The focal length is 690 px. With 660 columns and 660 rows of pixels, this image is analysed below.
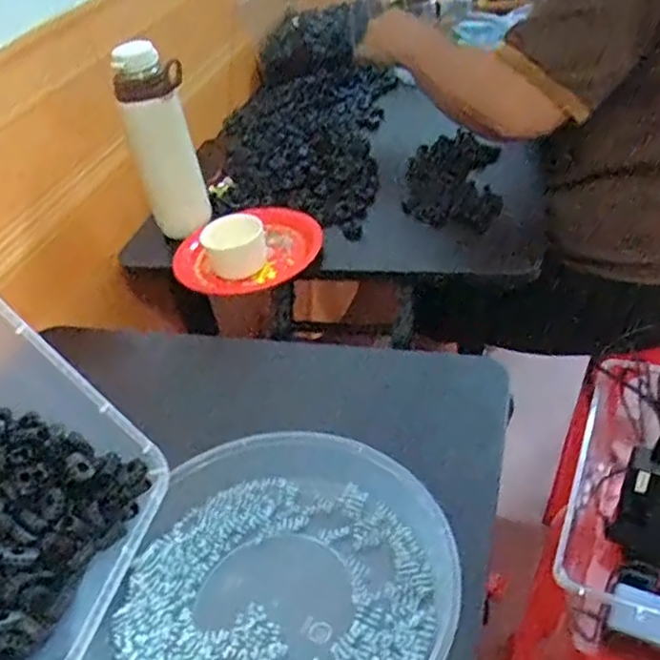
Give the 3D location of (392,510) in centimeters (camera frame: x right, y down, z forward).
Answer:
(4.5, 13.0, 49.8)

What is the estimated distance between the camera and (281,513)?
50.9cm

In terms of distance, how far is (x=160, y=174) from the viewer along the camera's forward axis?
81.0 cm

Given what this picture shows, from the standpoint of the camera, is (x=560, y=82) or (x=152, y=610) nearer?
(x=152, y=610)

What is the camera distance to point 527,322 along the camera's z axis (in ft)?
3.512

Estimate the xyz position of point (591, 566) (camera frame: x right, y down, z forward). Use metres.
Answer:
(0.298, 0.268, 0.787)

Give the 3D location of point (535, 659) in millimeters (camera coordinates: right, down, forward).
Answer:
(313, 502, 1055)

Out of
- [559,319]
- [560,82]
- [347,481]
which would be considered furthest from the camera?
[559,319]

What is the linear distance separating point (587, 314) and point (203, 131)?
650 mm

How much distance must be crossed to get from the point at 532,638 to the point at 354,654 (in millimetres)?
760

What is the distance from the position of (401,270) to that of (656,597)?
16.16 inches

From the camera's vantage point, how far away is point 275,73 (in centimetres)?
109.2

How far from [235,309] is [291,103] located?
32.0cm

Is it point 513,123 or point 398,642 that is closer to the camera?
point 398,642

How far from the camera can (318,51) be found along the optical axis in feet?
3.834

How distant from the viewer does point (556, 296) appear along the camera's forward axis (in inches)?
38.67

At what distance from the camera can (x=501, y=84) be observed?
30.68 inches

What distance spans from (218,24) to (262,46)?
11.2 cm

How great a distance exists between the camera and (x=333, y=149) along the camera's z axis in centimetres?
93.9

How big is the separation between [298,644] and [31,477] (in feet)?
0.691

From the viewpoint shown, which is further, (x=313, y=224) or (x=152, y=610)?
(x=313, y=224)

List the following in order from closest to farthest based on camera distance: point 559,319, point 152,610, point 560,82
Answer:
point 152,610 < point 560,82 < point 559,319

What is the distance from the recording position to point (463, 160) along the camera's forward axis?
3.101ft
